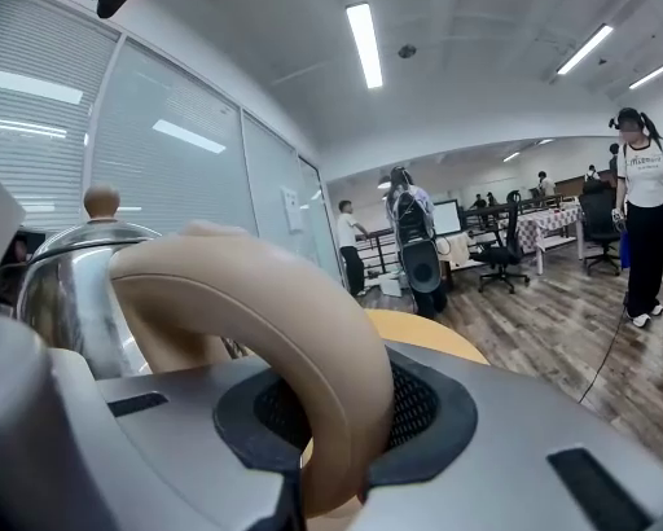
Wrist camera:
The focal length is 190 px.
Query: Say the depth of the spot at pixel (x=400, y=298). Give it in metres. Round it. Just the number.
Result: 2.7
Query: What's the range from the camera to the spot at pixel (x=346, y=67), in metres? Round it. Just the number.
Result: 2.1
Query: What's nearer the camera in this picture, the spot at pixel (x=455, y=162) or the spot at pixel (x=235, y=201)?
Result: spot at pixel (x=235, y=201)
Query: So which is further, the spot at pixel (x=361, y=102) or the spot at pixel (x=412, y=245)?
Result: spot at pixel (x=361, y=102)
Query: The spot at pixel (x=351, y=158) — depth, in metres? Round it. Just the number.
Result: 3.2
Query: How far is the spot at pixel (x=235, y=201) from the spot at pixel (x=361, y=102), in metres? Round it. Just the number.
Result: 3.2
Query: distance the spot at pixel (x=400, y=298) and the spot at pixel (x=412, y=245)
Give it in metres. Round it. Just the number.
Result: 1.3
